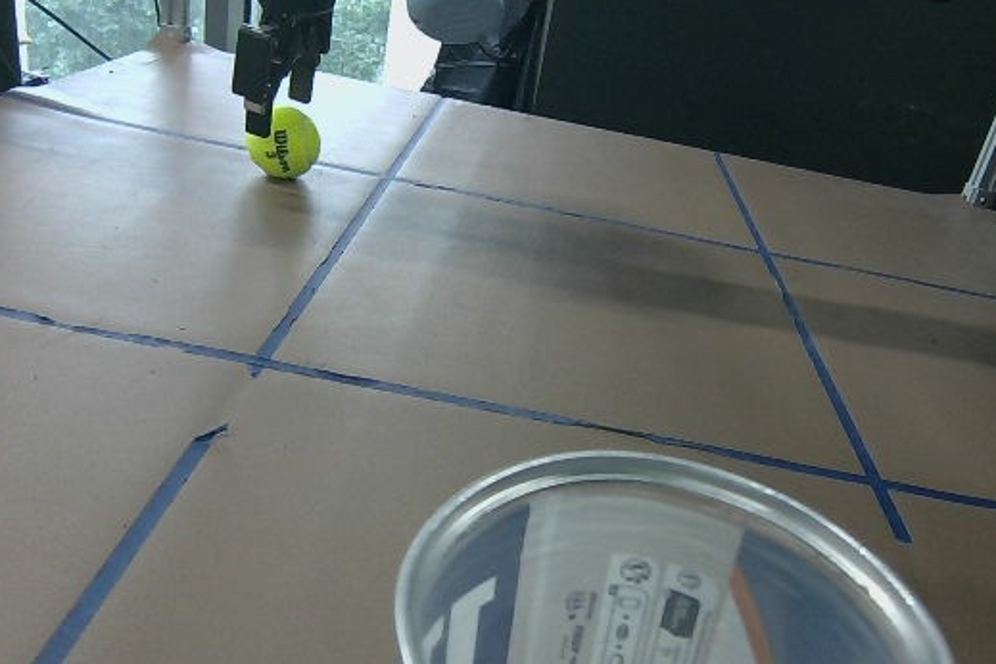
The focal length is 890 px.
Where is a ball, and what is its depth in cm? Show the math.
Location: (284, 154)
Endpoints: (262, 168), (310, 120)
Size in pixels = sqrt((310 - 262)**2 + (168 - 120)**2) = 68 px
Real size ~ 6.3 cm
Depth = focal length * real size / size in pixels = 890 * 6.3 / 68 = 82.5 cm
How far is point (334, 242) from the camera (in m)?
0.747
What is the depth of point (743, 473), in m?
0.551
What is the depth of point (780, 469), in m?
0.563
